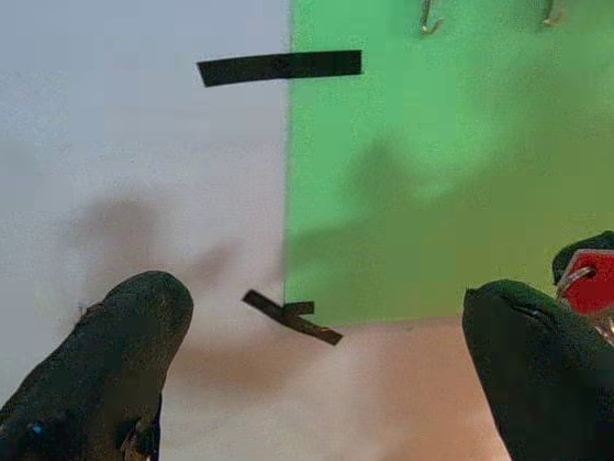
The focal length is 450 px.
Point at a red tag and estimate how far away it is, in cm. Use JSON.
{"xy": [601, 291], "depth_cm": 13.3}
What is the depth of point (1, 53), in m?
0.28
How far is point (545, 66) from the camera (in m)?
0.36
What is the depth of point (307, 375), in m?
0.51
